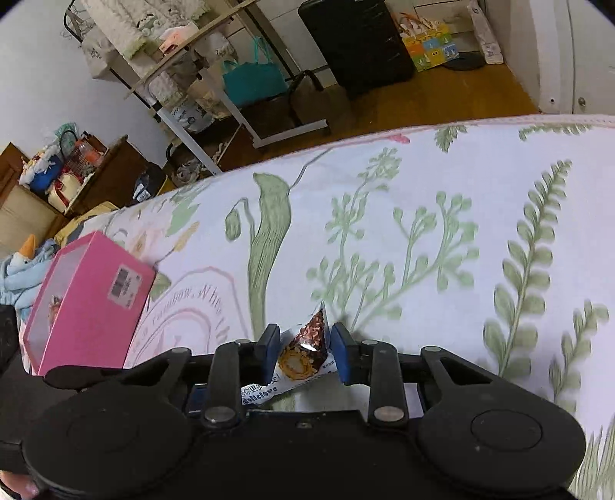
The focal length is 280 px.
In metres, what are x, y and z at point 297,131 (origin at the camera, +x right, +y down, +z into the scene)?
(-0.032, -0.591, 1.154)

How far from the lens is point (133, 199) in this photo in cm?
107.5

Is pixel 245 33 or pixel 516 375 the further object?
pixel 245 33

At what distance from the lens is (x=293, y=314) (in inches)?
6.99

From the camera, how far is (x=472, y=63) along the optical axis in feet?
3.022

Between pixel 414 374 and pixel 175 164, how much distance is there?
1.880 m

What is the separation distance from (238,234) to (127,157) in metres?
1.267

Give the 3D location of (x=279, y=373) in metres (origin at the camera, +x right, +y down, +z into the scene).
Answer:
(-0.012, 0.052, 0.135)

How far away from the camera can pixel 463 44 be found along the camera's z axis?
949 millimetres

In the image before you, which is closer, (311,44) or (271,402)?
(271,402)

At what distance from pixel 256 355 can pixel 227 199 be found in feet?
0.815

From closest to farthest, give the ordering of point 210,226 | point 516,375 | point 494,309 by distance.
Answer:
point 516,375, point 494,309, point 210,226

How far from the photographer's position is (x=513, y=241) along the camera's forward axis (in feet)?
0.412

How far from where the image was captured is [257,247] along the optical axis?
0.234 m

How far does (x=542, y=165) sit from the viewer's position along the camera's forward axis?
13.3 centimetres

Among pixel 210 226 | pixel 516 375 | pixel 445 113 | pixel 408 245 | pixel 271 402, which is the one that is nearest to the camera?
pixel 516 375

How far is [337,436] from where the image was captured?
51 millimetres

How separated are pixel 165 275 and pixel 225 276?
11.2cm

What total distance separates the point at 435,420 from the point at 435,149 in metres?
0.199

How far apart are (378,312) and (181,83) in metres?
1.546

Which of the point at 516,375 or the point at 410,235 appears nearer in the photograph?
the point at 516,375

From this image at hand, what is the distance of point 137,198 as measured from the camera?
1.059 metres

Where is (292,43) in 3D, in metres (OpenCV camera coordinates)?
(-0.061, -1.151, 1.142)
